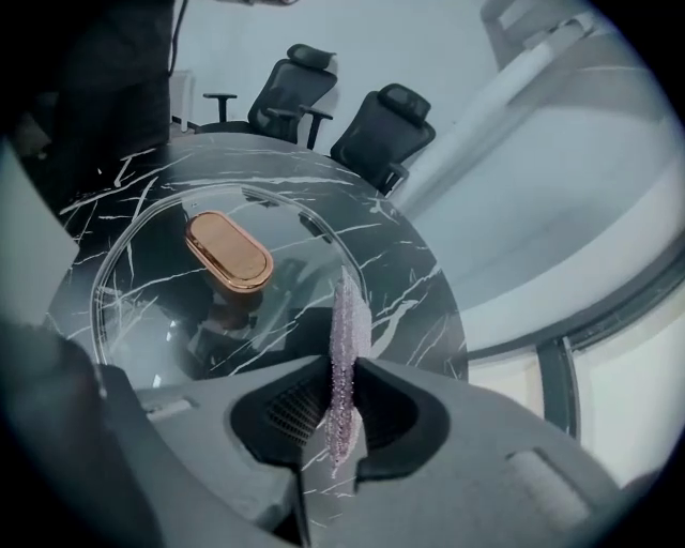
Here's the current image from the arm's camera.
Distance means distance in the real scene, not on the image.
Please give distance of pixel (465, 307) from pixel (443, 366). No need to be exact.

~18 centimetres

From where this photo was taken, how far away is the copper knob at (227, 248)? No need to be exact.

~9 centimetres

How distant is pixel (452, 154) from the copper knob at (227, 248)? No need to be exact.

~90 centimetres

Tell me the distance from the viewpoint to pixel (443, 366). No need to be exact.

~23 centimetres

Along the viewing direction, how far away is pixel (222, 151)? No need to be exact.

~23 centimetres

Does the gap between the lens and pixel (315, 181) exceed 60 centimetres? Return a boolean.

false

What is the depth value of pixel (452, 154)? No need to be exact.

~55 centimetres

